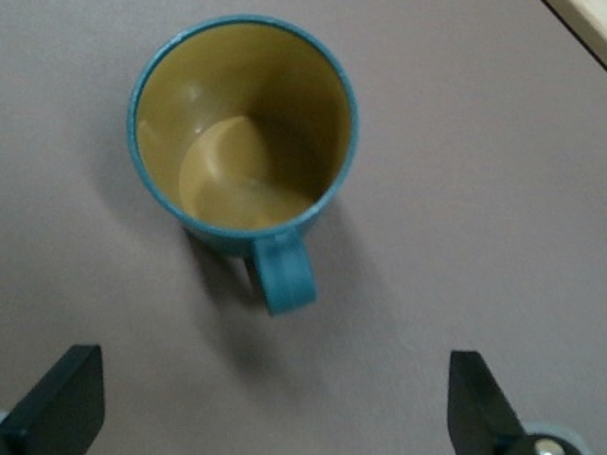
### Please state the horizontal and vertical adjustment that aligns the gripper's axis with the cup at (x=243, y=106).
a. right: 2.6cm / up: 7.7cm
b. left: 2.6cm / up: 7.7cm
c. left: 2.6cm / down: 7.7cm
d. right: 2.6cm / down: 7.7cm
b

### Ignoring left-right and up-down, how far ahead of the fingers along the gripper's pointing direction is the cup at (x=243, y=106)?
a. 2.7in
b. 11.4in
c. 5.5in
c

